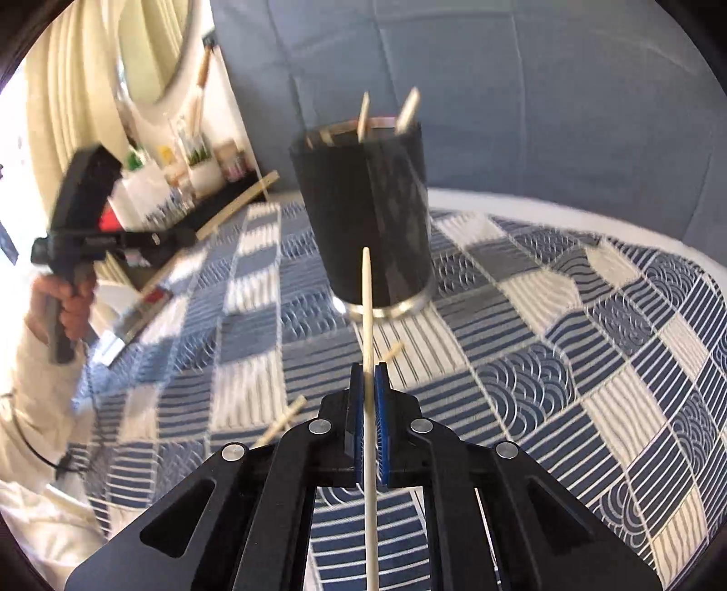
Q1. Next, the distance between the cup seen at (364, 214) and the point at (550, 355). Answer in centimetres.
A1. 18.7

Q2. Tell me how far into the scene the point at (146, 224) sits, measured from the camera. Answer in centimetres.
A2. 44.0

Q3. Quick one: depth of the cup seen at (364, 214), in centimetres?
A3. 19.1

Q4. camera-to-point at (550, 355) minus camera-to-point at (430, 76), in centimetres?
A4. -11.4

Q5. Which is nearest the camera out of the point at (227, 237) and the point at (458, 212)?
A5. point at (458, 212)

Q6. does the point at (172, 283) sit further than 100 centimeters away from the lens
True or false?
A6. false

